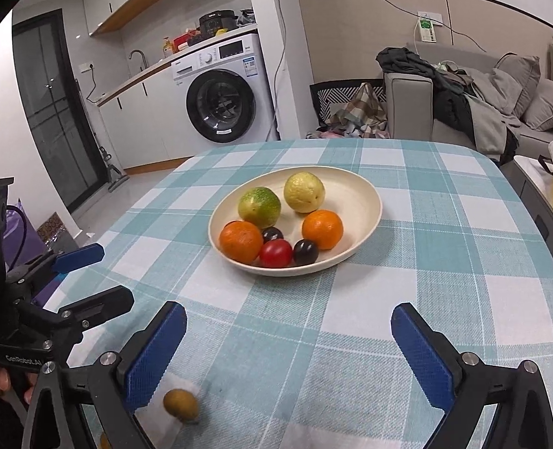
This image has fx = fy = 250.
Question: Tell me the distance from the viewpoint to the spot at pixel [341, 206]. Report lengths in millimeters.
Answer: 270 mm

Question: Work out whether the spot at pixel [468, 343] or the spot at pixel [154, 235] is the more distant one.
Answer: the spot at pixel [154, 235]

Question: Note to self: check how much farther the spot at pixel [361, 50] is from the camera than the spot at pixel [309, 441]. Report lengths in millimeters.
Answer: 1210 mm

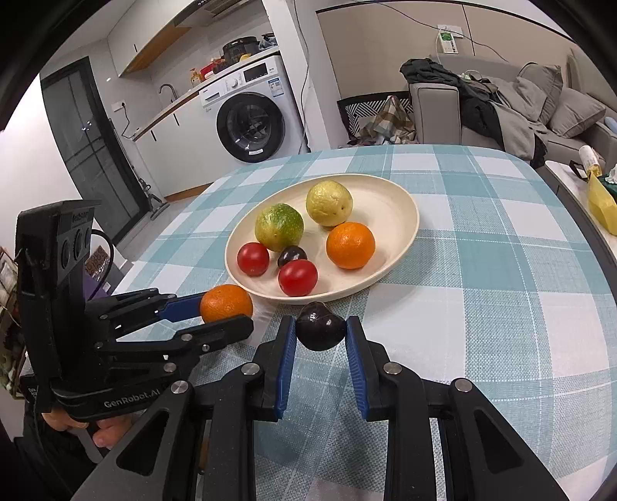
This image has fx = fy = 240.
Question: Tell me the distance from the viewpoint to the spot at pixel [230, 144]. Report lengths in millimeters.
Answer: 1200 mm

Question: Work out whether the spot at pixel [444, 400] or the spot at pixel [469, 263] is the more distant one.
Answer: the spot at pixel [469, 263]

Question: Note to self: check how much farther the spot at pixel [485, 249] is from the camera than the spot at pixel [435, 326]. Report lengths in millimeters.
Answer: 29 mm

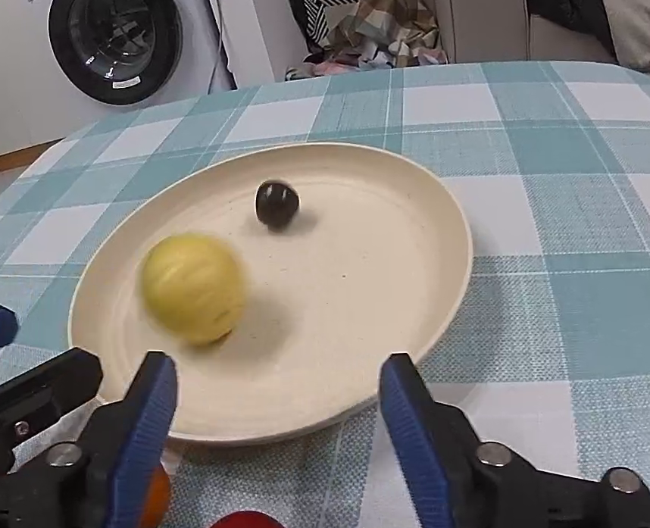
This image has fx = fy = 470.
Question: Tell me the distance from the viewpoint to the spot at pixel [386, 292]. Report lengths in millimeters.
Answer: 195 mm

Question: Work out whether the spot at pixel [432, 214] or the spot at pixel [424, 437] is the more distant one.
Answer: the spot at pixel [432, 214]

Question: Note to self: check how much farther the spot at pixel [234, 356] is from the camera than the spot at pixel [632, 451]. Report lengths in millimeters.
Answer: 63 mm

